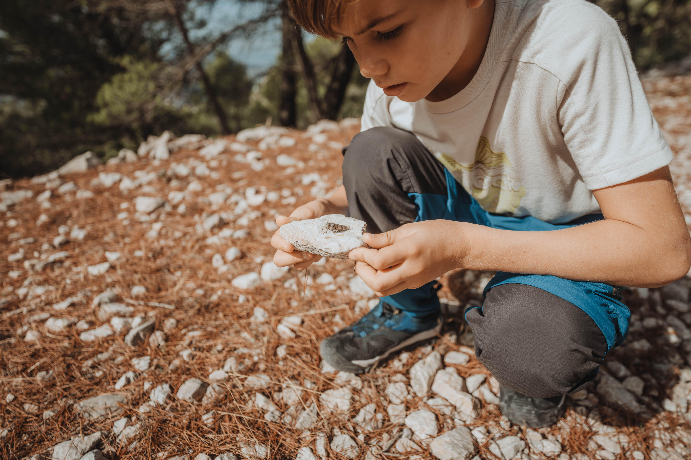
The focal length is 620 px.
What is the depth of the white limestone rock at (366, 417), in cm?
72.8
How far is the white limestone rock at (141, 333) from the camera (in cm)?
83.5
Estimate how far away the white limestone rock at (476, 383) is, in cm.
76.7
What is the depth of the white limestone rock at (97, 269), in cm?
101.8
